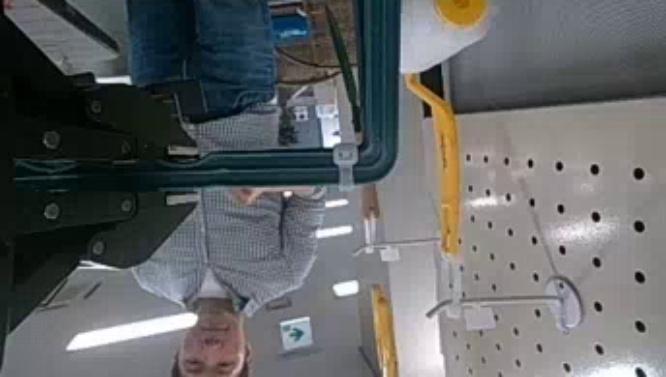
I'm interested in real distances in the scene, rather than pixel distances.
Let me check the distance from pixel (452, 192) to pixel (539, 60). about 0.148 metres
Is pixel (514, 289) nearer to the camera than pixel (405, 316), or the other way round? pixel (514, 289)
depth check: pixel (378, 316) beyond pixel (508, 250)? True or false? true
